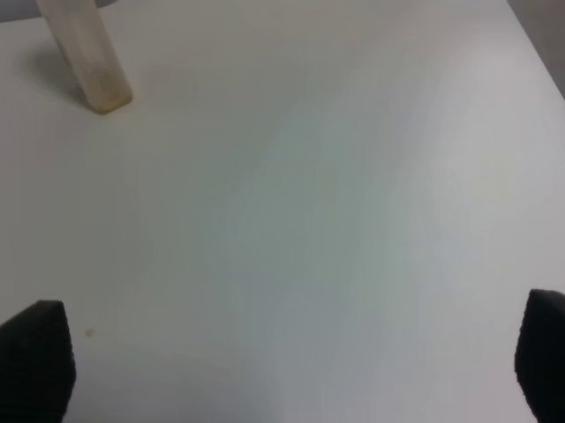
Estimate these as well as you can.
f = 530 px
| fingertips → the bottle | 0.415 metres. |
